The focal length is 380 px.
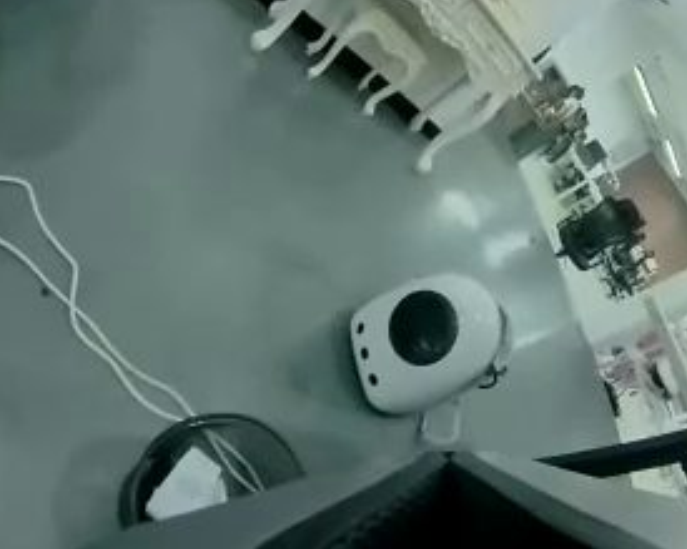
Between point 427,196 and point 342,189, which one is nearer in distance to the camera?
point 342,189

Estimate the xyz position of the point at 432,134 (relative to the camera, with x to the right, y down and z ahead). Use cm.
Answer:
(52.5, -87.5, 221.1)

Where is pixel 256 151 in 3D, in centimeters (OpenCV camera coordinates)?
(-27.4, -37.4, 116.3)

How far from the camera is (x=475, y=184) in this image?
244.6cm

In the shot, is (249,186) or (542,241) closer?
(249,186)

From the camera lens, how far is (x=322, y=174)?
133.0 centimetres

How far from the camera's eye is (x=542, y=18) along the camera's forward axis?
1502 mm

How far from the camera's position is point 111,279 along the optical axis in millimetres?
728

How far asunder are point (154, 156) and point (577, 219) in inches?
149.63

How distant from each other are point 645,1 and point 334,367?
211.76 inches

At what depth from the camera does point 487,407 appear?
133.3 centimetres

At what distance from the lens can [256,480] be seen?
0.72 metres

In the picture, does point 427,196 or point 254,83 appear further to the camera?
point 427,196

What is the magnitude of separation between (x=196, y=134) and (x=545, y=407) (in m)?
1.86

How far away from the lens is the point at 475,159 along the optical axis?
8.951 ft

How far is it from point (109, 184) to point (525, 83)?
1.58 metres

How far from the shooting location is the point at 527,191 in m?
3.60

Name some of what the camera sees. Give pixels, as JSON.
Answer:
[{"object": "bin", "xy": [211, 470]}]
